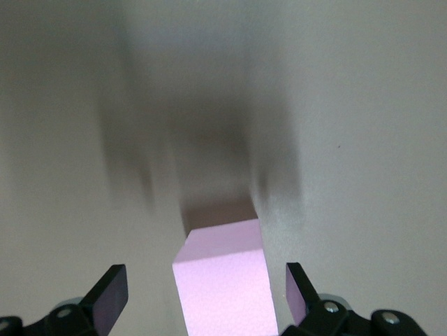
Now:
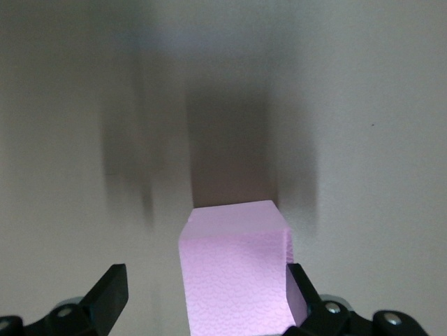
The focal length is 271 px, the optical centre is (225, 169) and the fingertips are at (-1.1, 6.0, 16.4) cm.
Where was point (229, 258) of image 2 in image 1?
[214, 277]
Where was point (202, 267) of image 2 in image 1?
[193, 285]
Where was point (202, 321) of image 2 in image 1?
[197, 328]
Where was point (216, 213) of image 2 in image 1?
[207, 234]
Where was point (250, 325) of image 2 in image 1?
[237, 331]
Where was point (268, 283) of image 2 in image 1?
[249, 295]
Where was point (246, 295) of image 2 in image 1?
[232, 305]
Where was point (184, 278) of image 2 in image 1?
[179, 294]
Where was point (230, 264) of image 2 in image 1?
[215, 281]
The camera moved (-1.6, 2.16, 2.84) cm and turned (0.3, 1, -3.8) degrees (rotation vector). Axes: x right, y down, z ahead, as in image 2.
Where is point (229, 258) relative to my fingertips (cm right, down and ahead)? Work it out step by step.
Same point in image 1: (214, 277)
Lens distortion: small
Corrected for the turn = (214, 277) rotated by (-0.3, -1, 3.8) degrees = (202, 278)
Parallax in x = 202 − 229 = -27 px
Pixels from centre = 202 − 225 = -23 px
Depth = (focal length × move right − pixels from centre × move ahead) ÷ parallax = (271 × (-1.6) − (-23) × 2.84) ÷ (-27) = (-433.6 − (-65.32)) ÷ (-27) = -368.28 ÷ (-27) = 13.6 cm
Right of the camera = (x − centre x) × depth ÷ focal length = (229 − 225) × 13.6 ÷ 271 = 0.2 cm
Down from the camera = (y − centre y) × depth ÷ focal length = (258 − 169) × 13.6 ÷ 271 = 4.5 cm
Offset = (right, down, depth) − fingertips = (0.2, 4.5, 13.6) − (-1.1, 6.0, 16.4) = (1.3, -1.5, -2.8) cm
Is that point where the fingertips would close? maybe
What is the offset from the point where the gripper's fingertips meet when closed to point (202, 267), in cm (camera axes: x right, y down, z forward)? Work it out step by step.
Same point in image 1: (193, 285)
Lens distortion: small
Corrected for the turn = (193, 285) rotated by (-0.3, -1, 3.8) degrees = (180, 284)
Parallax in x = 180 − 202 = -22 px
Pixels from centre = 180 − 225 = -45 px
Depth = (focal length × move right − pixels from centre × move ahead) ÷ parallax = (271 × (-1.6) − (-45) × 2.84) ÷ (-22) = (-433.6 − (-127.8)) ÷ (-22) = -305.8 ÷ (-22) = 13.9 cm
Right of the camera = (x − centre x) × depth ÷ focal length = (202 − 225) × 13.9 ÷ 271 = -1.2 cm
Down from the camera = (y − centre y) × depth ÷ focal length = (267 − 169) × 13.9 ÷ 271 = 5.0 cm
Offset = (right, down, depth) − fingertips = (-1.2, 5.0, 13.9) − (-1.1, 6.0, 16.4) = (-0.1, -1.0, -2.5) cm
Is that point where the fingertips would close? maybe
